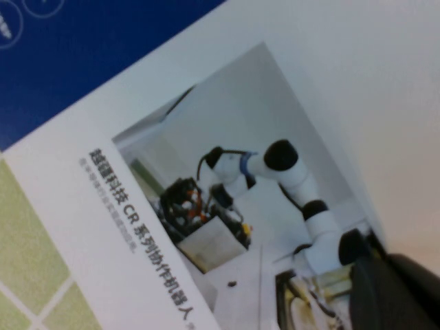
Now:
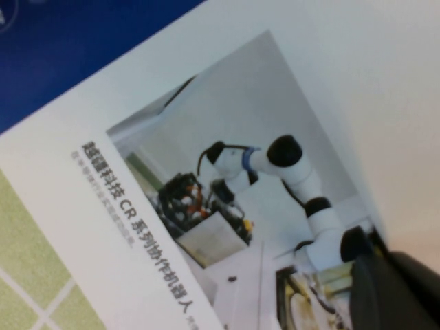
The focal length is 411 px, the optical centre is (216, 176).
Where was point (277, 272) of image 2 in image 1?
[276, 276]
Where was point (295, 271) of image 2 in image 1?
[294, 275]
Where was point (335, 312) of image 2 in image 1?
[335, 316]
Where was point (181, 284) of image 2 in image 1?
[181, 290]
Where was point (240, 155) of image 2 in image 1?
[238, 160]
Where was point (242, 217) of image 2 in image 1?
[241, 221]
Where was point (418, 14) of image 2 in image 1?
[410, 17]
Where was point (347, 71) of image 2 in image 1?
[341, 75]
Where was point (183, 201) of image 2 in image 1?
[183, 206]
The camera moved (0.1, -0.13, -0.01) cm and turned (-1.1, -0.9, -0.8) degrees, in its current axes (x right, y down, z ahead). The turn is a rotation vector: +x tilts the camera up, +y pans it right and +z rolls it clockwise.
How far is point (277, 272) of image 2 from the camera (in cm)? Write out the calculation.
Same point in image 1: (276, 276)
Lens distortion: small
With the camera's turn undone = (276, 276) rotated by (1.1, 0.9, 0.8) degrees = (281, 269)
Shift in x = 281 - 277 = 4 px, too small to triangulate
Depth ~ 12.9 cm
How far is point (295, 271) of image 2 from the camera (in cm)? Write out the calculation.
Same point in image 1: (294, 275)
Lens distortion: small
With the camera's turn undone = (294, 275) rotated by (1.1, 0.9, 0.8) degrees = (299, 268)
Shift in x = 299 - 295 = 4 px, too small to triangulate
Depth ~ 12.8 cm
